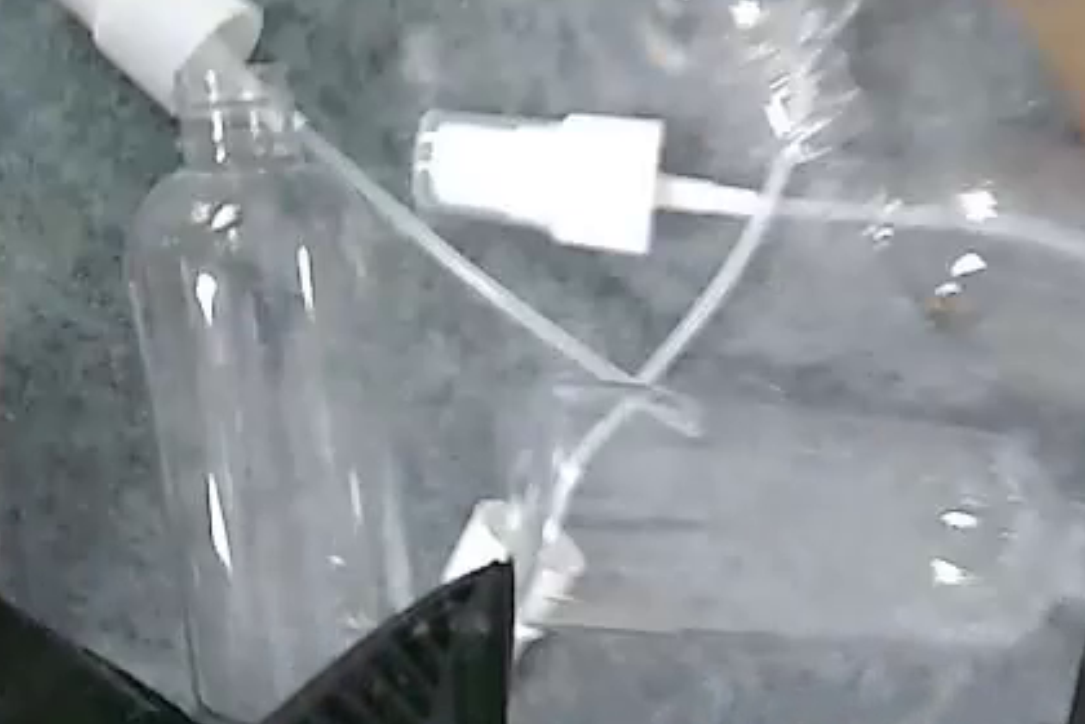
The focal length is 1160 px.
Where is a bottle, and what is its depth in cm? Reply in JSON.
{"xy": [254, 311], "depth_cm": 22.5}
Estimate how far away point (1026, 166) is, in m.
0.214
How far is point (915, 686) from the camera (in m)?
0.245
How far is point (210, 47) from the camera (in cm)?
20.3
